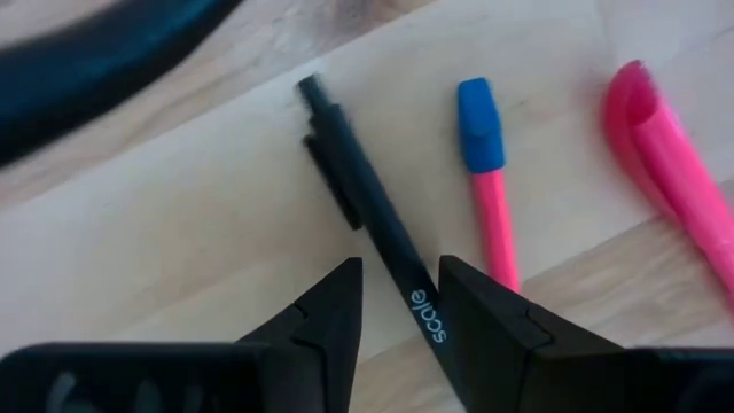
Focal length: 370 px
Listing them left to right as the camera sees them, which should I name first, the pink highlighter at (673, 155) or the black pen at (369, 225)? the black pen
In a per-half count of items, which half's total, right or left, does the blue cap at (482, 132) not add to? left
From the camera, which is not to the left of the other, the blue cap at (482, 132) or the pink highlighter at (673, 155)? the pink highlighter
